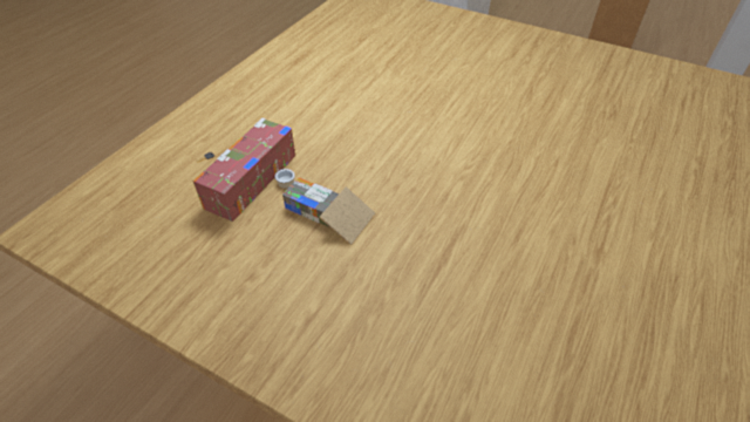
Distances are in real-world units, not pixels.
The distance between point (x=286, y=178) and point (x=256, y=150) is 81 millimeters.
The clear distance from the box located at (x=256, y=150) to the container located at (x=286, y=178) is 8 millimeters.
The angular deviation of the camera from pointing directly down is 43 degrees.
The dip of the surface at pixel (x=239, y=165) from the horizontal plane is 0 degrees.
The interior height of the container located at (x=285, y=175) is 14 millimeters.
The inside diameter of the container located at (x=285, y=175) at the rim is 30 millimeters.
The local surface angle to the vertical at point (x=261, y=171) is 0 degrees.
